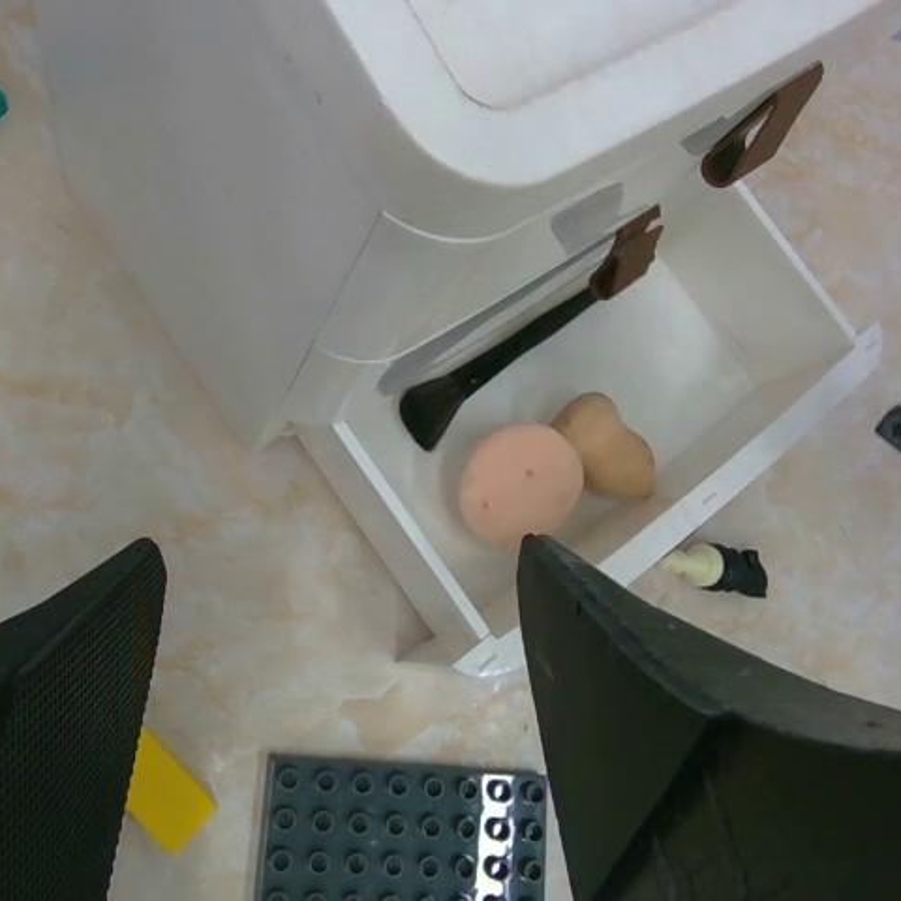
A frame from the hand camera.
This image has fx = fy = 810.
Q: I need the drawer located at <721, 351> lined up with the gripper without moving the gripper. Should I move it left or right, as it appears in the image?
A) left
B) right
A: A) left
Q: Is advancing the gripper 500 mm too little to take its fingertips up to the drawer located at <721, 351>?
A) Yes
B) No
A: B) No
